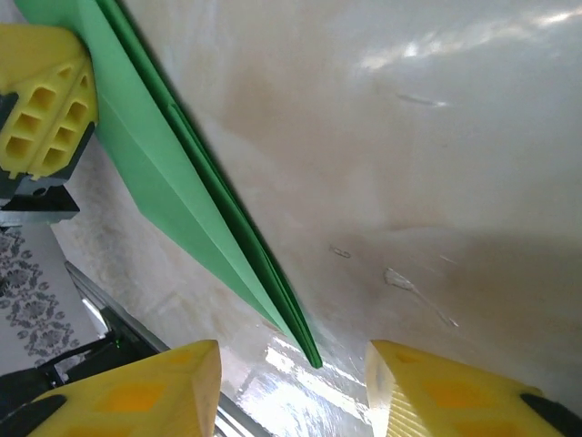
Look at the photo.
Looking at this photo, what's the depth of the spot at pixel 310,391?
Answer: 138 mm.
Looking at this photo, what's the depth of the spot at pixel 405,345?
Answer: 89 mm.
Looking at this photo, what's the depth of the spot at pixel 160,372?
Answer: 72 mm.
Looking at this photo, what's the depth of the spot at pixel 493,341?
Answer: 71 mm.
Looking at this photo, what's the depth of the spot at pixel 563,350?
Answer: 62 mm.
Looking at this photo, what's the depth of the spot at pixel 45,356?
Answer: 602 mm.
